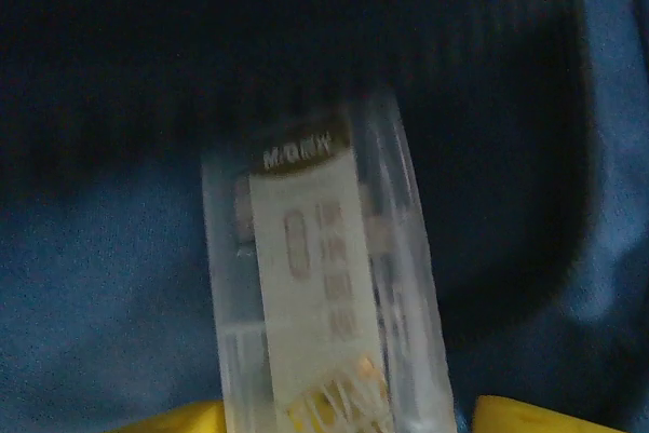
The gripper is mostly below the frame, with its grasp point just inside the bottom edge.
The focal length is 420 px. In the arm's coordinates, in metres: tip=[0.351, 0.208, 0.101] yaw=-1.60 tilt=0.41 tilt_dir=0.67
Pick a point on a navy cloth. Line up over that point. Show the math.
Navy cloth: pixel (109, 339)
Going straight down, the gripper lands at: (351, 419)
Error right in the picture ≈ -0.073 m
Error up in the picture ≈ 0.011 m
Picture right, in the arm's axes = (cos(yaw), sin(yaw)) = (cos(-1.60), sin(-1.60)) = (-0.029, -1.000)
Picture up, in the arm's axes = (-sin(yaw), cos(yaw)) = (1.000, -0.029)
Move = error right * picture right + error up * picture up = -0.073 * (-0.029, -1.000) + 0.011 * (1.000, -0.029) = (0.013, 0.073) m
Target = tip + move = (0.351, 0.208) + (0.013, 0.073) = (0.364, 0.281) m
Distance to move = sqrt(0.013^2 + 0.073^2) = 0.074 m
Lined up already (within 0.02 m)? 0.074 >= 0.02, so no
